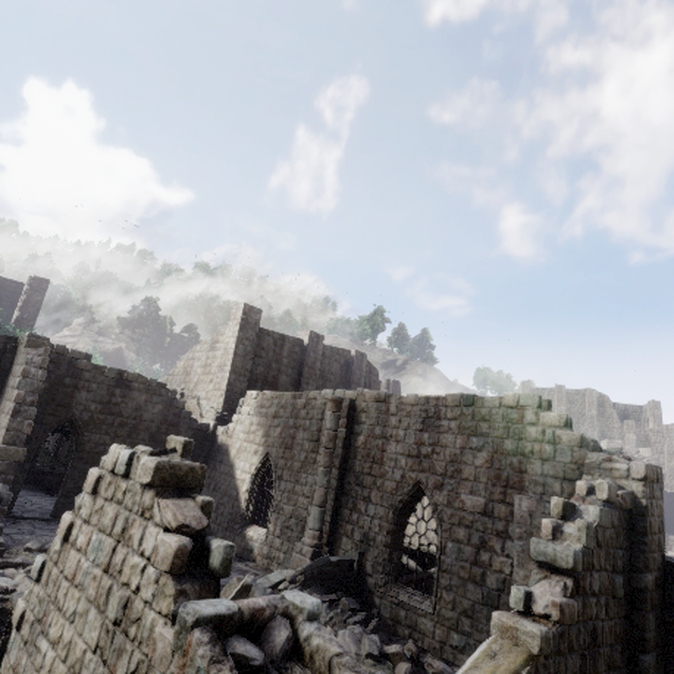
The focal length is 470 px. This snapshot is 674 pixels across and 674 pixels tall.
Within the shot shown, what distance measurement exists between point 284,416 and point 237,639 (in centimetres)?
1641

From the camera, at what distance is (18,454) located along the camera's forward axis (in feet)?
49.9

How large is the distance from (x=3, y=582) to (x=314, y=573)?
7717 mm

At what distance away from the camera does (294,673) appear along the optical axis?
15.6 ft

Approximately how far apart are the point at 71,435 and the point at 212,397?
10354 millimetres

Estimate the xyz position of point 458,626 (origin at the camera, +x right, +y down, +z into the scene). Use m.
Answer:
(3.23, 7.55, 12.84)

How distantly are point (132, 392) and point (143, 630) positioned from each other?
60.8ft

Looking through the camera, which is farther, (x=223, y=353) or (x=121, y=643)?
(x=223, y=353)

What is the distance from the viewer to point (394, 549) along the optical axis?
15186 mm

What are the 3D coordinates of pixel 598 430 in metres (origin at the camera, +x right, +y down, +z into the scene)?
(38.48, 13.80, 68.99)

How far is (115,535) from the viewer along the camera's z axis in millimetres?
7085

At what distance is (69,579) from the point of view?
25.5ft

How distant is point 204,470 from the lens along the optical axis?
23.3 feet

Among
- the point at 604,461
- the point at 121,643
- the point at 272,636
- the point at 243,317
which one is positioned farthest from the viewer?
the point at 243,317

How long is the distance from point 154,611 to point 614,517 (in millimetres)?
8909

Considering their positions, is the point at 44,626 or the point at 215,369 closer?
the point at 44,626

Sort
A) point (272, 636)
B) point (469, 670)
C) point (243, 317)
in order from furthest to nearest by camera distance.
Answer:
point (243, 317)
point (469, 670)
point (272, 636)

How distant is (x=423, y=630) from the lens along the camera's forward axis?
1355 centimetres

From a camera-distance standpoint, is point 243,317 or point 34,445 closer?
point 34,445

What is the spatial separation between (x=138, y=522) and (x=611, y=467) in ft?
33.0

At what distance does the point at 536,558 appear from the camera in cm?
890

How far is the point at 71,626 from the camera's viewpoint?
284 inches

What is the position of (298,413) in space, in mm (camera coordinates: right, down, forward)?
(-1570, 3240, 20365)
